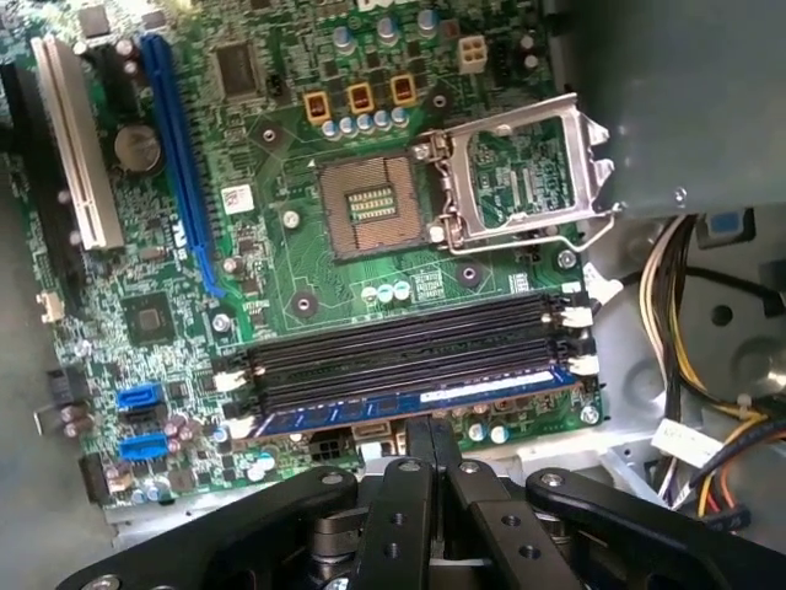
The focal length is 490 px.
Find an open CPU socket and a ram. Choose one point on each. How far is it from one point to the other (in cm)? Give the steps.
Open CPU socket: pixel (370, 207), depth ~ 21.2 cm
Ram: pixel (418, 403), depth ~ 19.6 cm
Difference in the image plane ~ 8.5 cm
Depth difference = 21.2 - 19.6 = 1.6 cm
Distance = sqrt(difference in the image plane**2 + depth difference**2) = sqrt(8.5**2 + 1.6**2) = 8.6 cm
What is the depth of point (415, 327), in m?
0.213
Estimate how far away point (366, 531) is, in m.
0.086
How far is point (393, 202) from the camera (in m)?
0.211
